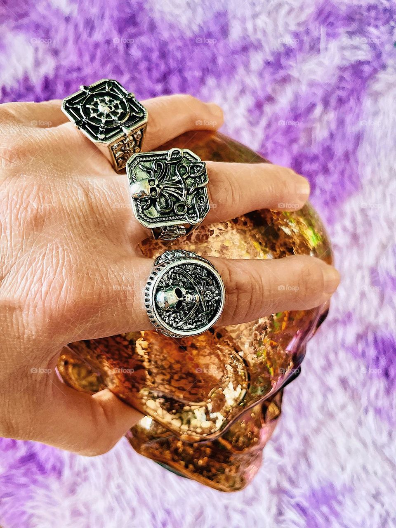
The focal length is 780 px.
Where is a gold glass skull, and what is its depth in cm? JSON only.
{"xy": [214, 364], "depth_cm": 24.9}
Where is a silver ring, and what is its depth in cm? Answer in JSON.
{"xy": [169, 192], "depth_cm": 22.8}
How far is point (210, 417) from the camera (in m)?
0.258
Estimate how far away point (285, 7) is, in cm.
33.5
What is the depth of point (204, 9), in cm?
34.1
